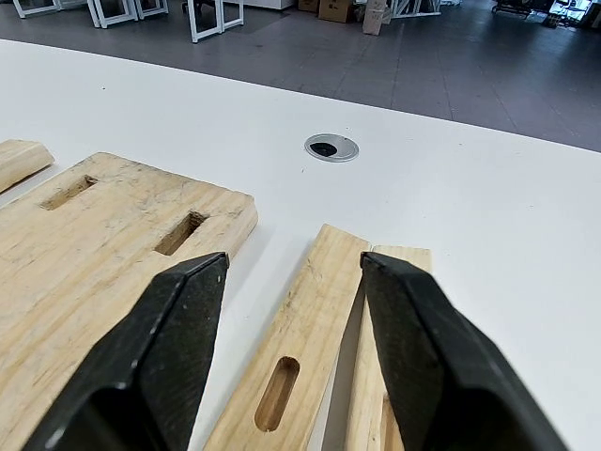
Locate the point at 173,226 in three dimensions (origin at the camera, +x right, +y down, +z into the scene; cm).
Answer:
(-7.5, -1.0, 17.4)

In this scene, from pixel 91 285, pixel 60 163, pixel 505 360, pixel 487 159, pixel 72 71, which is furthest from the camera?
pixel 72 71

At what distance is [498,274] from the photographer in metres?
0.201

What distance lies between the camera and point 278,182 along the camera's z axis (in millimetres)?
259

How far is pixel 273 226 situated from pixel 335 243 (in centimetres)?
5.8

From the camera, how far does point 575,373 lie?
6.17 inches

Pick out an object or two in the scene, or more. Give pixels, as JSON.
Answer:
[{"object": "cable grommet", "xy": [331, 148]}]

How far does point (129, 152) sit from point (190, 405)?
0.275m

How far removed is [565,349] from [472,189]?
156 millimetres

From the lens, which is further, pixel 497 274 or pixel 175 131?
pixel 175 131

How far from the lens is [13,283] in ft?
0.457

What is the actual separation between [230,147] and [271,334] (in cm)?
21.8

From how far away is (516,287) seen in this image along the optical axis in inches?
7.66

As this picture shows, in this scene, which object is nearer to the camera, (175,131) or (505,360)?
(505,360)

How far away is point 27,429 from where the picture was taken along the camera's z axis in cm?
9.9

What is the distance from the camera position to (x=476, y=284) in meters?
0.194

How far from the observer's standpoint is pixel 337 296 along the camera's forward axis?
15.5cm

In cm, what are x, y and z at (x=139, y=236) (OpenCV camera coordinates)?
(-9.2, -0.4, 16.7)
